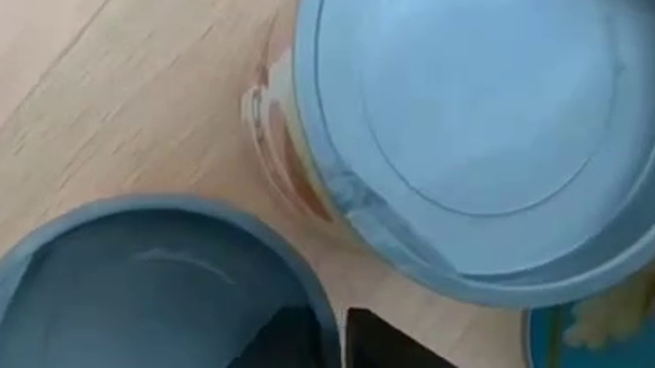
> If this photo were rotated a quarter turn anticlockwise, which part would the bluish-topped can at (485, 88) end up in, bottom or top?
top
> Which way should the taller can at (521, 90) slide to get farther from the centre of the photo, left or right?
right
